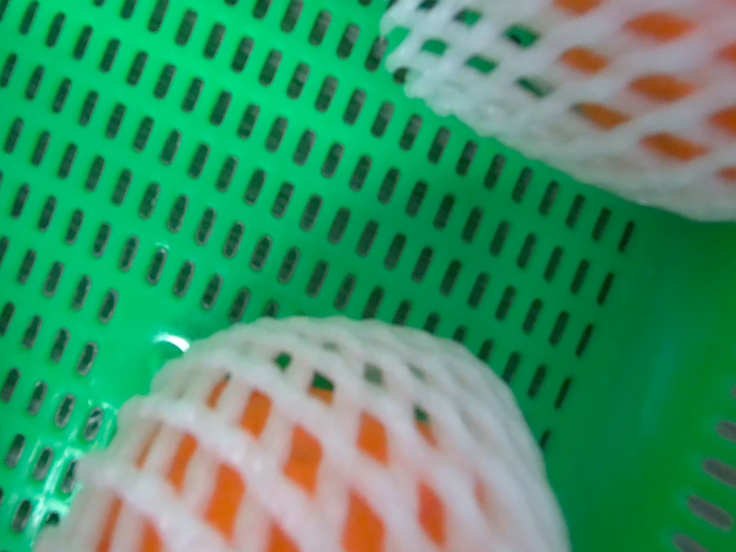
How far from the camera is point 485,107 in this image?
3.53 inches

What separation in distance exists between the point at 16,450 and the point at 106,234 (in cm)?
5.0

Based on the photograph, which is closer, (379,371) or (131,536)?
(131,536)

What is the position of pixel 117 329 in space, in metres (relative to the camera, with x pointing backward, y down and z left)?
(-0.100, 0.011, 0.056)

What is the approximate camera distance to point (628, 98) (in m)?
0.076

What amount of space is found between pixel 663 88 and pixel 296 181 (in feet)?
0.211

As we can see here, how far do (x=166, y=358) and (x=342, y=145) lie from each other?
0.192ft

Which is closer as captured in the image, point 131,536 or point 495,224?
point 131,536

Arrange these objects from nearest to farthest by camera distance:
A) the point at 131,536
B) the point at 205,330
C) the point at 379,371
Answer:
the point at 131,536 < the point at 379,371 < the point at 205,330

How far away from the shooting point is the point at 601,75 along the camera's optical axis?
0.075 meters

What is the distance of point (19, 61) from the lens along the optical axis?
96 mm

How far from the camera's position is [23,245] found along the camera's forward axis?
9.7 centimetres

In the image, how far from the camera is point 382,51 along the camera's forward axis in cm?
10.7

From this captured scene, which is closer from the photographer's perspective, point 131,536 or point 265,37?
point 131,536

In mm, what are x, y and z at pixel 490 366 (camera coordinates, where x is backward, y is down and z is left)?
(-110, 18, -25)

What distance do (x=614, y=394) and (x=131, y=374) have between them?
4.16 inches

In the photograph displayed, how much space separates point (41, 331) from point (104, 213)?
0.028 m

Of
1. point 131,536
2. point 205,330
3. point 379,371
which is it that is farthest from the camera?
point 205,330

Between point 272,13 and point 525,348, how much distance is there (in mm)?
88

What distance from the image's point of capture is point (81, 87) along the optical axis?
97 mm

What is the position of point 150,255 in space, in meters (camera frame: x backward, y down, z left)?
(-0.101, -0.004, 0.049)

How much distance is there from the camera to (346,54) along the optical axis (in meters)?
0.106

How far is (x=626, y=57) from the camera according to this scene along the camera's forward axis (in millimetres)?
72
